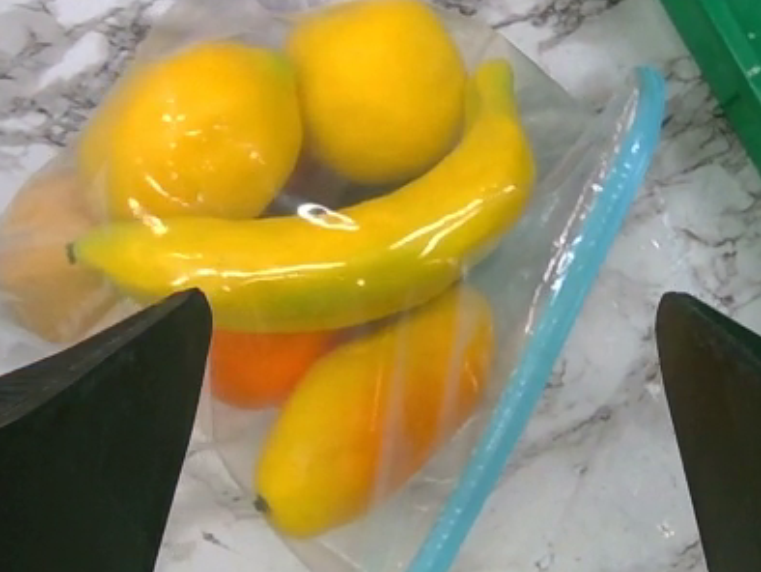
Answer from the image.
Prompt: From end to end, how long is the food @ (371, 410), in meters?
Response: 0.115 m.

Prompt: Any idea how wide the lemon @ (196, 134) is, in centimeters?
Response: 7.1 cm.

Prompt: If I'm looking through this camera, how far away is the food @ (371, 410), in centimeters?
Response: 27.1 cm.

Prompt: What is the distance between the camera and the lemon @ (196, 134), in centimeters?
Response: 24.3 cm.

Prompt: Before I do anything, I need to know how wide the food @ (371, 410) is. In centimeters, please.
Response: 5.4 cm.

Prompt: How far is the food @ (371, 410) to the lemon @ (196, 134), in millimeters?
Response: 113 mm.

